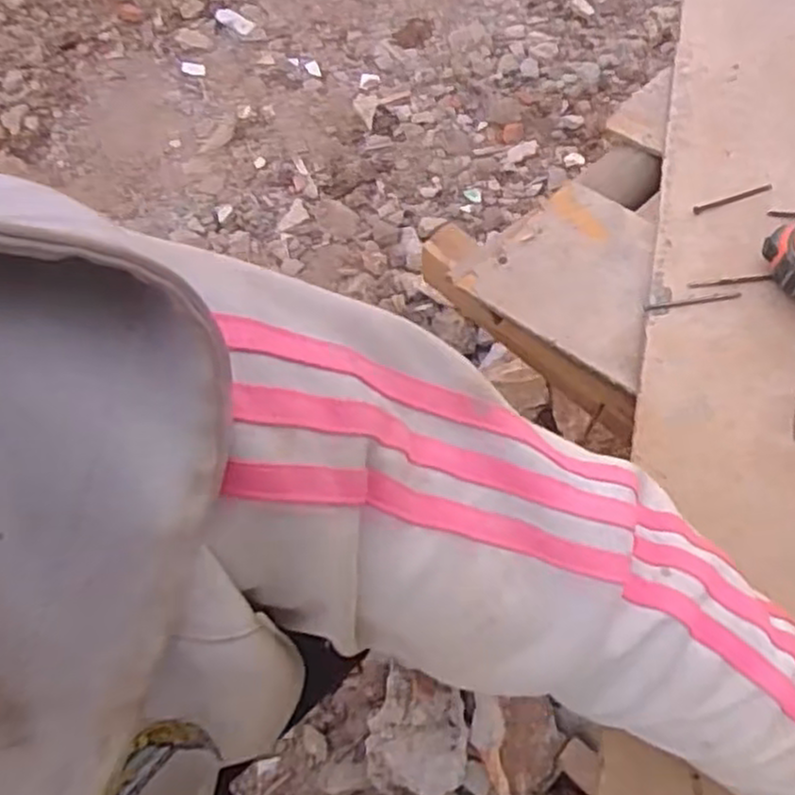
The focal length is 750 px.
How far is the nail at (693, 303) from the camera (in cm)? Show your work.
Endpoints: (645, 309), (741, 294)
Actual size ≈ 7.4 cm
Size in pixels = √((741 - 645)² + (309 - 294)²) = 97 px
Depth = focal length · actual size / size in pixels = 750 · 7.4 / 97 = 57.2 cm
